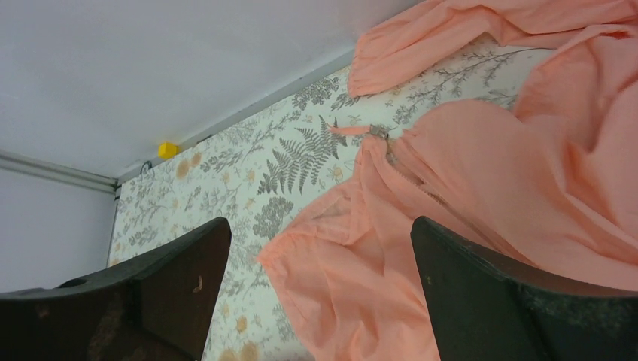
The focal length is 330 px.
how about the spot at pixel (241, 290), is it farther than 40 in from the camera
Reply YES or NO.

NO.

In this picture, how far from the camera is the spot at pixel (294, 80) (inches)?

Depth: 20 in.

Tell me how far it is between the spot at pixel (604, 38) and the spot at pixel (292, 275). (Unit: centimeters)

Approximately 36 cm.

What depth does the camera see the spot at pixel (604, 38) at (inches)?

It's roughly 10 in from the lens.

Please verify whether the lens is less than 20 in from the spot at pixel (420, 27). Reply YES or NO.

YES.

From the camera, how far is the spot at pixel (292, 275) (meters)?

Looks like 0.39 m.

